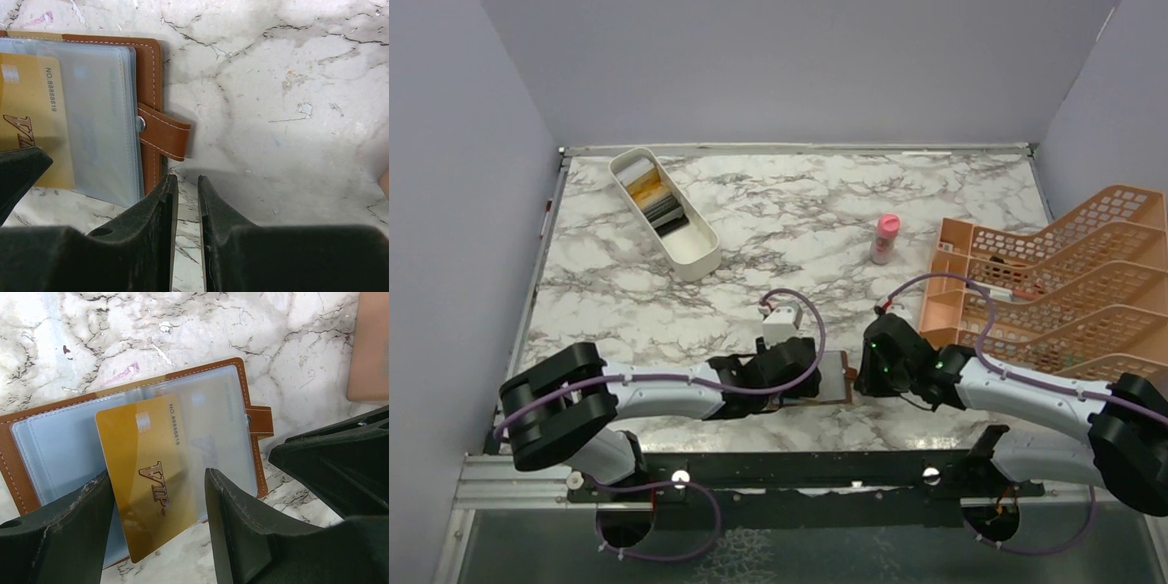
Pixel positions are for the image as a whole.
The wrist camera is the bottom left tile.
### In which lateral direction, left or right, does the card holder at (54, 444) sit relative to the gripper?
left

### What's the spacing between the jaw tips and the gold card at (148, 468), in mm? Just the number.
9

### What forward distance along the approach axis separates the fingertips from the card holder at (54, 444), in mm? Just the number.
8

